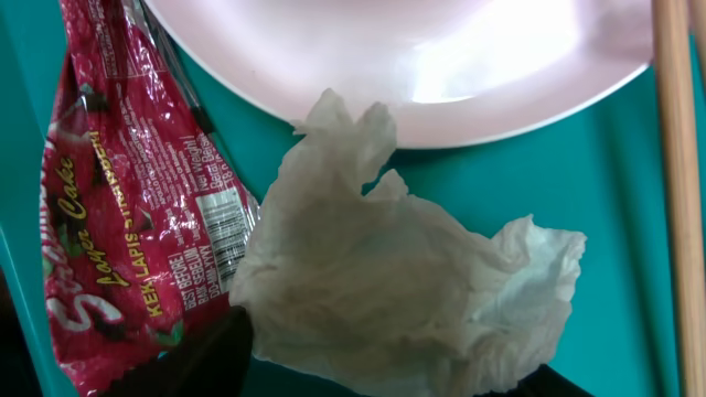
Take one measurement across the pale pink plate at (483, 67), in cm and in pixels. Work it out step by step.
Actual size ≈ 12.0 cm
Edge pixels: (211, 73), (639, 73)
Size in pixels = 639 − 211 = 428 px
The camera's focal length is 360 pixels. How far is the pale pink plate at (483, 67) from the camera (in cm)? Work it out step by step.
Depth = focal length × actual size / size in pixels = 360 × 12.0 / 428 = 10.1 cm
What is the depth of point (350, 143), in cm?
10.2
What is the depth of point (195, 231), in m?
0.113
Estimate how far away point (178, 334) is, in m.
0.100
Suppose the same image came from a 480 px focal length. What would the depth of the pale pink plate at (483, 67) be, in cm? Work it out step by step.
Depth = focal length × actual size / size in pixels = 480 × 12.0 / 428 = 13.5 cm
